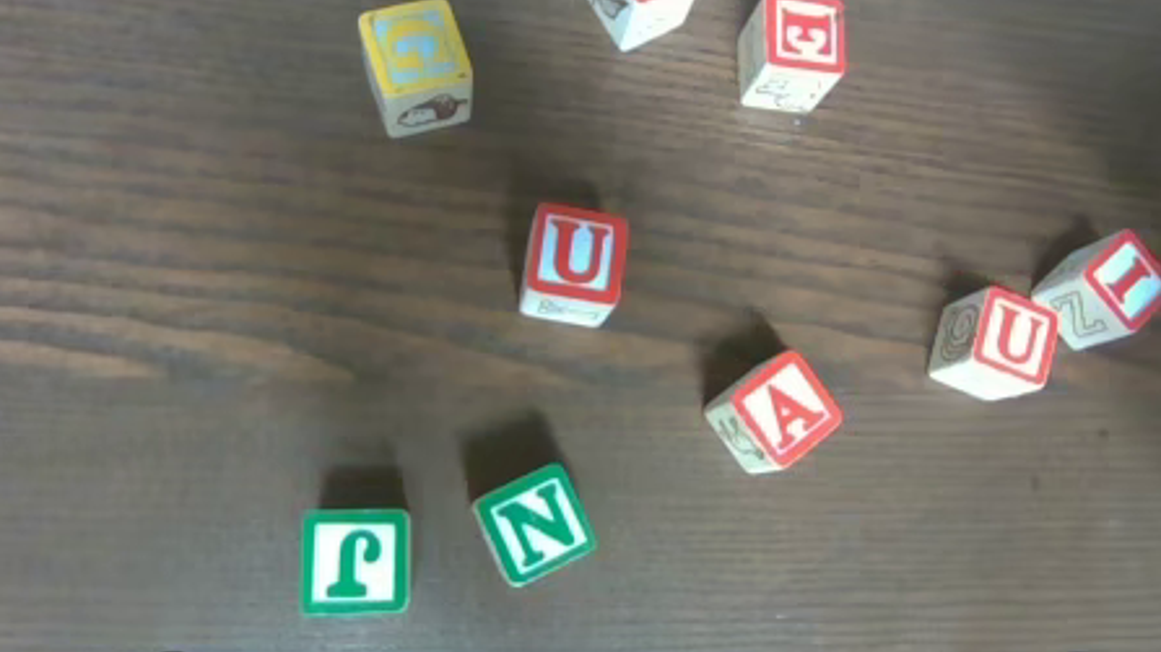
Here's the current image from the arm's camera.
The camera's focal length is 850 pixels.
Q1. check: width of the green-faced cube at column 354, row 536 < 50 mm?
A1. yep

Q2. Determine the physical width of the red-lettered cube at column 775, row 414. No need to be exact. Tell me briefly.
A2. 37 mm, roughly.

